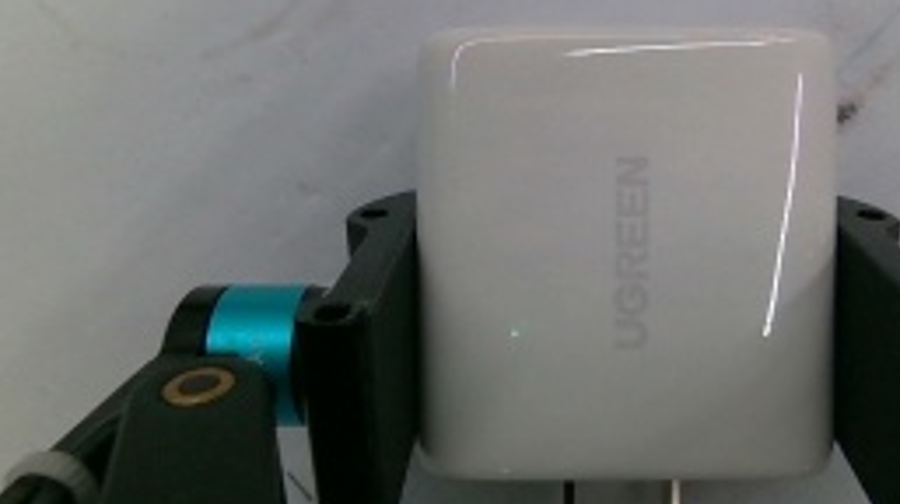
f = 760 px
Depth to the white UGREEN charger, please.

around 72 mm

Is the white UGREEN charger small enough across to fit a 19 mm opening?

no

